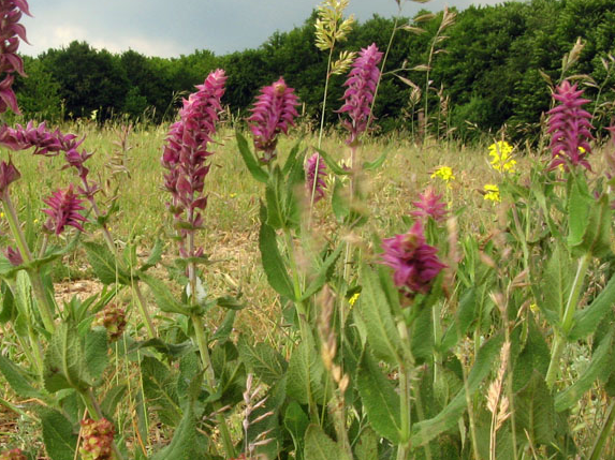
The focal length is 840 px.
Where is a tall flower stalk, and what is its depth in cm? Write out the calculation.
Location: (192, 165)
Edges: (190, 293), (208, 74)
Span in the image = sqrt((208 - 190)^2 + (293 - 74)^2) = 220 px
True span: about 16.2 cm
Distance from the camera = focal length * true span / span in the image = 840 * 16.2 / 220 = 61.9 cm
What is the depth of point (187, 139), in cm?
60.2
